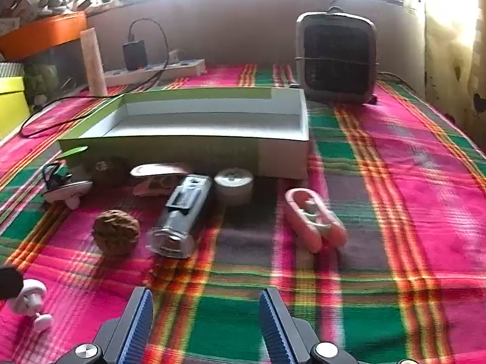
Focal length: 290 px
Query: If the photo were rotated 360 degrees, which side would the walnut end up on, left or right?
Result: Left.
Query: If the white suction hook were pushed to the right in the image, would it end up nearer the photo's centre?
Result: Yes.
Query: Of two statements, 'the white suction hook is left of the centre' and 'the white suction hook is right of the centre', which is true, the second or the first?
Result: The first.
Query: Which way would a fan aimed from the charger at the grey heater push the air, right or left as seen by the camera?
Result: Right.
Query: Relative to the pink clip, does the charger belong to the background or the foreground of the shot?
Result: The background.
Query: Nudge the grey heater a little rightward in the picture: are the tape roll and the grey heater then closer together or further apart?
Result: Further apart.
